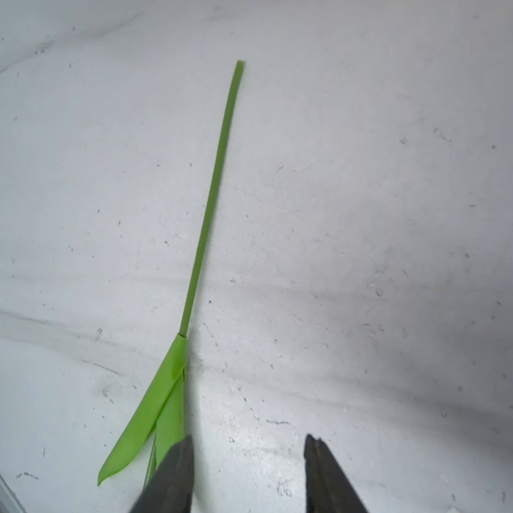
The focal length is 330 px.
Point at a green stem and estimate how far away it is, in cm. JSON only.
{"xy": [239, 67], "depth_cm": 23.3}
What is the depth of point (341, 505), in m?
0.069
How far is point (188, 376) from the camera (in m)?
0.210
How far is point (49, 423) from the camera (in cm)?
24.7
